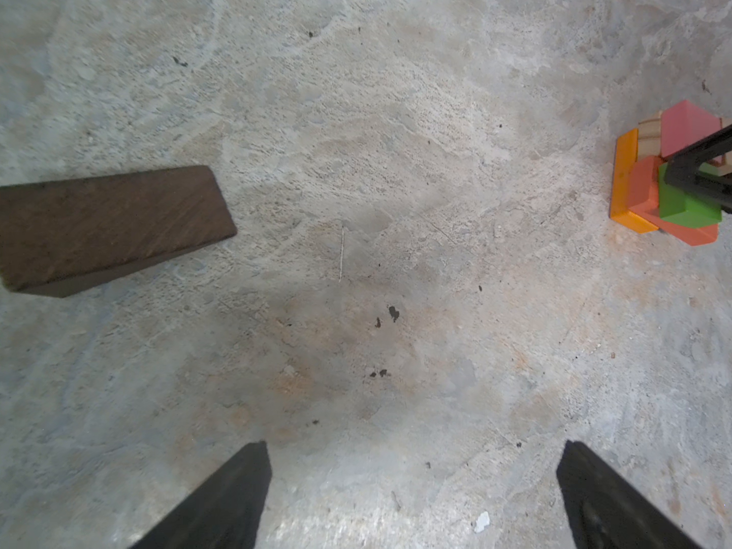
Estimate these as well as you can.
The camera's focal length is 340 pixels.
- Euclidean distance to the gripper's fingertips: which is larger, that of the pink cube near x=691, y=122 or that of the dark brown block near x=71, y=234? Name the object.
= pink cube
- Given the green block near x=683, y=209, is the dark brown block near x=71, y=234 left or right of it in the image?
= left
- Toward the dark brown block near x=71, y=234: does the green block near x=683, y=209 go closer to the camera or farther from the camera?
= closer
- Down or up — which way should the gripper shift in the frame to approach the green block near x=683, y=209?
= up
